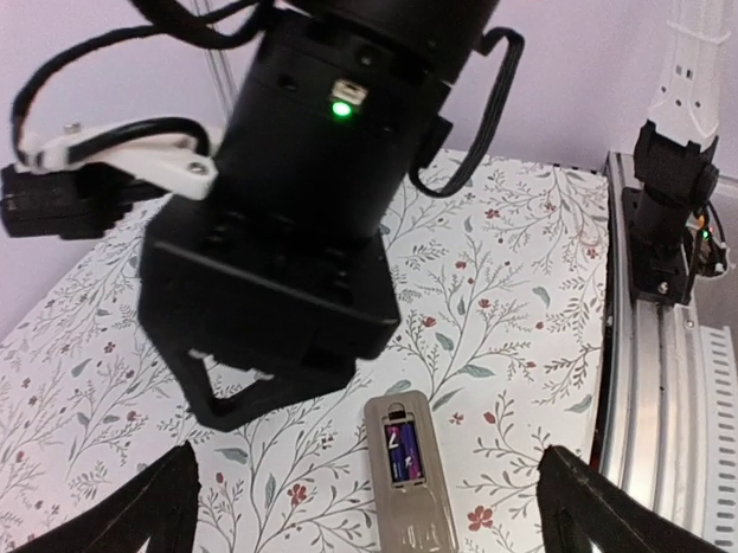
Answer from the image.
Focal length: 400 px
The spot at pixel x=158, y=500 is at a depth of 7.2 cm.
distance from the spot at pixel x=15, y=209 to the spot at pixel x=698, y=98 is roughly 43.3 cm
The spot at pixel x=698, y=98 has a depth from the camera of 23.5 cm.
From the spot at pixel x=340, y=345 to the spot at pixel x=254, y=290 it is 2.5 cm.
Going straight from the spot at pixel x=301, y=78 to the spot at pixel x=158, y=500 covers 10.2 cm.
